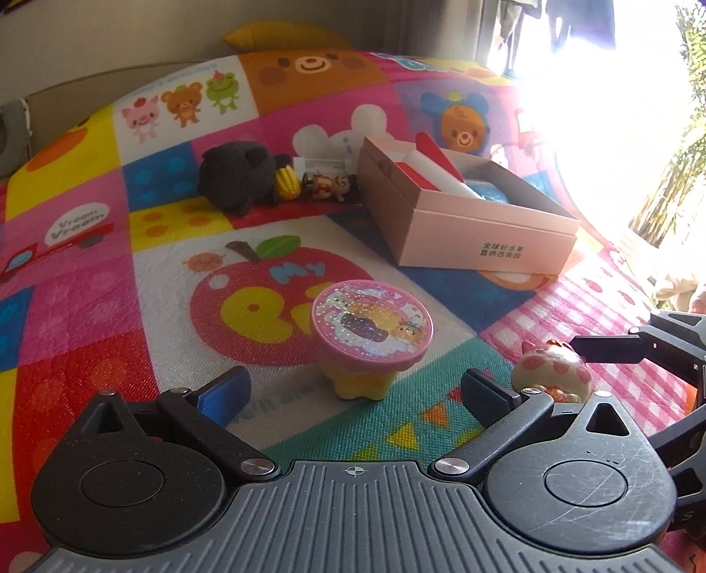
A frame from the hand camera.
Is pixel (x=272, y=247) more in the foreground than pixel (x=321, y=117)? Yes.
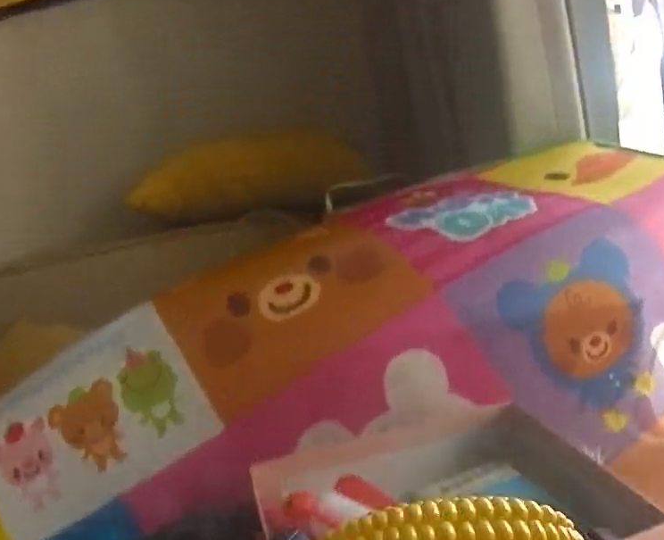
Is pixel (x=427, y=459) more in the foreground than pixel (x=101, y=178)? Yes.
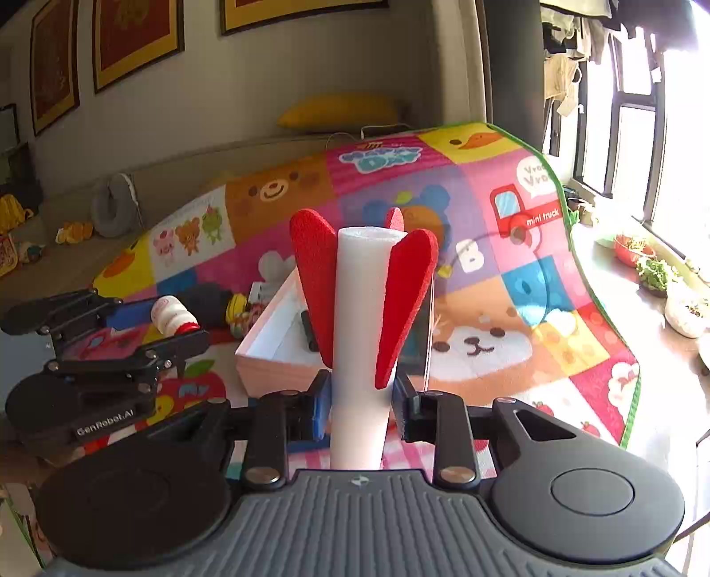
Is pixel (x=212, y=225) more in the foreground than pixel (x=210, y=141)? Yes.
